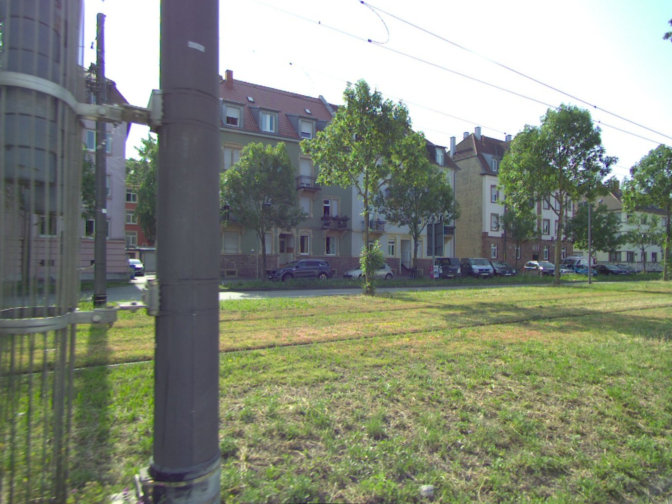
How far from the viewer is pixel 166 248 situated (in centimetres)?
194

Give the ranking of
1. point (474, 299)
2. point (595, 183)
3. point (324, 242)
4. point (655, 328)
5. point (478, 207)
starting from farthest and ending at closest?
point (478, 207), point (324, 242), point (595, 183), point (474, 299), point (655, 328)

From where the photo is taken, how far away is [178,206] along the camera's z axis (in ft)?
6.37

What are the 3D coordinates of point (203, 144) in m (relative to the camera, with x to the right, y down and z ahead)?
(-0.65, -0.51, 2.03)

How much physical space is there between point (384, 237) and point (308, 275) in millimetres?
18851

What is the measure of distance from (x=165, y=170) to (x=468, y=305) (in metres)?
10.6

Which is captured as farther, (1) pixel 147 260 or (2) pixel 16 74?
(1) pixel 147 260

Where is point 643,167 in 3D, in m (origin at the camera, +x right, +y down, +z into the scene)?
(21.58, -5.67, 29.70)

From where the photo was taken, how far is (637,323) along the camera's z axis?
27.5 ft

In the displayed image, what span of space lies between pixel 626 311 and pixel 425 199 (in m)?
27.6

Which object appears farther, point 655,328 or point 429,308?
point 429,308

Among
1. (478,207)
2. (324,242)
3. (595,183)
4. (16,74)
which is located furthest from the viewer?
(478,207)

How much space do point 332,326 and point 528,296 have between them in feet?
29.9

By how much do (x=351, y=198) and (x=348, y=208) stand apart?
3.54ft

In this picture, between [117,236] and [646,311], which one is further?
[117,236]

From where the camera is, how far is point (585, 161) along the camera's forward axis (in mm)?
23535

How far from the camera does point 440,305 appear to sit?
37.1ft

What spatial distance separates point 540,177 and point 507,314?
17.0 meters

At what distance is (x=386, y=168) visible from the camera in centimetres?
1603

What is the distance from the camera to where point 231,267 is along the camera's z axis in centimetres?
3486

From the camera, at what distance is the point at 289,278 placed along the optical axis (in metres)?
25.6

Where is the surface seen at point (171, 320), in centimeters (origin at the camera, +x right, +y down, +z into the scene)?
(-333, 133, 829)

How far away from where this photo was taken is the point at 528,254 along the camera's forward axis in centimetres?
5612
